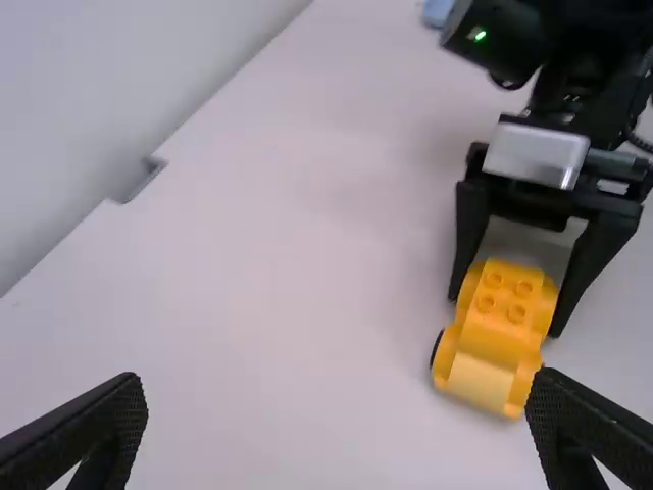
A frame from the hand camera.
Query: Estimate depth: the yellow car. Report lengths in mm.
Result: 218 mm
Query: The length of the yellow car is what? Report lengths in mm.
Result: 88 mm
